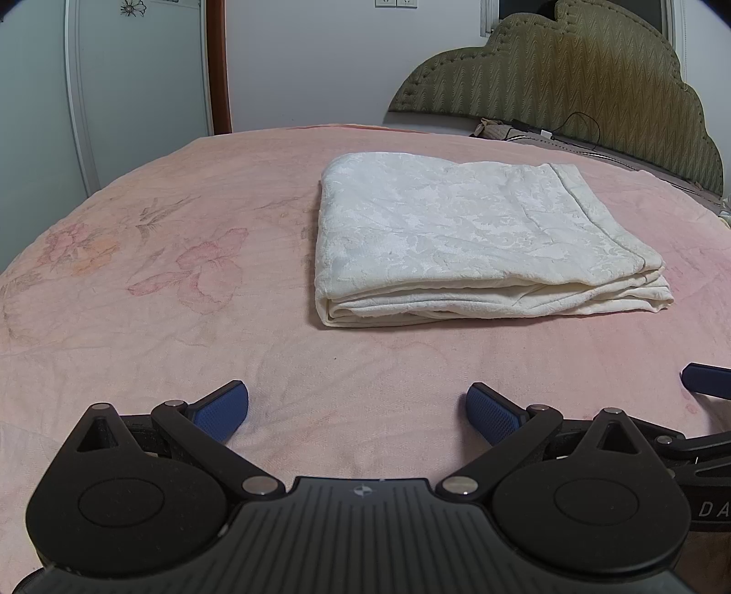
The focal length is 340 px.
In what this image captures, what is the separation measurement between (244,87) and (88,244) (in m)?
1.505

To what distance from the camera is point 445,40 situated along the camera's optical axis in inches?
44.43

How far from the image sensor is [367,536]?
0.159 feet

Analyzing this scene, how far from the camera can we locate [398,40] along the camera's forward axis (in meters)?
1.155

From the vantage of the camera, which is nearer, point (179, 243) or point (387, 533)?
point (387, 533)

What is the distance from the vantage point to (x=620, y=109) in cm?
110.3

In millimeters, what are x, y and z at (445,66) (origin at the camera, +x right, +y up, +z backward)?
(360, 1047, -1183)

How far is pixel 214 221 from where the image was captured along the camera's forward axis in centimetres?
25.9

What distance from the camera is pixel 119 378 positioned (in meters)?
0.133

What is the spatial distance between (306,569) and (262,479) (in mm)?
25

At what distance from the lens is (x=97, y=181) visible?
0.721 m

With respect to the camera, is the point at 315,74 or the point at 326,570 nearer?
the point at 326,570

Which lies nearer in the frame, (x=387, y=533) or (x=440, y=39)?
(x=387, y=533)

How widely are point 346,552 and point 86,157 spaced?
1072mm

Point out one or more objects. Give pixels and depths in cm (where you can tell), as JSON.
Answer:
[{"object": "headboard", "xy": [571, 77], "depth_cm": 108.2}, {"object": "pink bedspread", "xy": [137, 320]}]

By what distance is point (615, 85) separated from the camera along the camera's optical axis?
103.5 centimetres

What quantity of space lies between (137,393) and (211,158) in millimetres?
463

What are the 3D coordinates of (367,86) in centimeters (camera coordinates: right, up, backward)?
(2.2, 99.3, -130.3)
